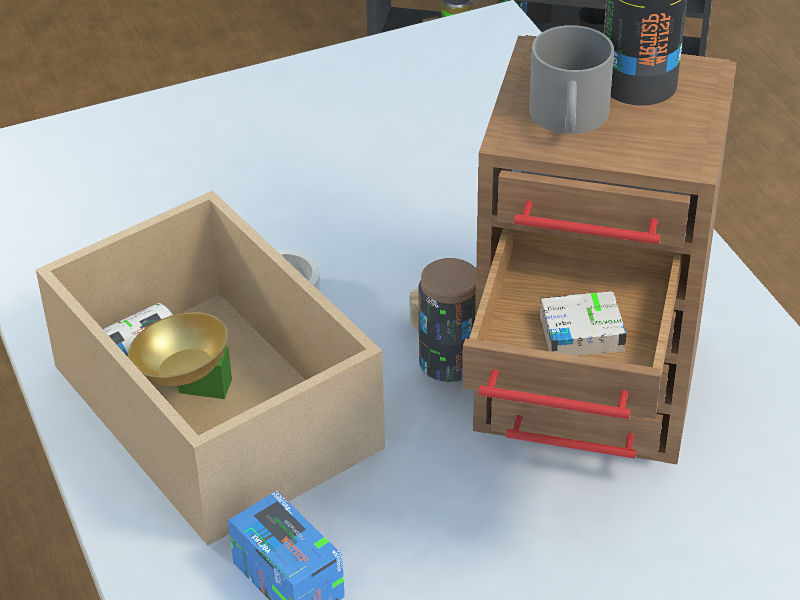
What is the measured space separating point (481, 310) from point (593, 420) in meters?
0.307

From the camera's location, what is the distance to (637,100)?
1.980m

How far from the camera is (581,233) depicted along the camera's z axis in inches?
75.00

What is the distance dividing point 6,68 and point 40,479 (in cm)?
132.0

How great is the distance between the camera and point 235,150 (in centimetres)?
265.5

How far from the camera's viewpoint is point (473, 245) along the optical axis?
8.154ft

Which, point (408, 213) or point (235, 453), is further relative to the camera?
point (408, 213)

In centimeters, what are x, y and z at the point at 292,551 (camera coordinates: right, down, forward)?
(-12.1, 28.2, 197.9)

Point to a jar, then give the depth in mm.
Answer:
[445,316], 2200 mm

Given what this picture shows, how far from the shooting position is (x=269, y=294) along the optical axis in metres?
2.265

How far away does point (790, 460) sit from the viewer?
2.175 metres

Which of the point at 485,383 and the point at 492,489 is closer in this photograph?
the point at 485,383

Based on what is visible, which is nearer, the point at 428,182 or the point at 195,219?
the point at 195,219

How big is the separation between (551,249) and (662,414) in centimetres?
27.7

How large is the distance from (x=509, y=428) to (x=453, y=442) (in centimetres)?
7.5

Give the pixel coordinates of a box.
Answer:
[583, 324]

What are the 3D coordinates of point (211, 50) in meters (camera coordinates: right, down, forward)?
(-0.447, -0.591, 4.176)

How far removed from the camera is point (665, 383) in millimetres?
2070

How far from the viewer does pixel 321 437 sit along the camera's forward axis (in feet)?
6.912
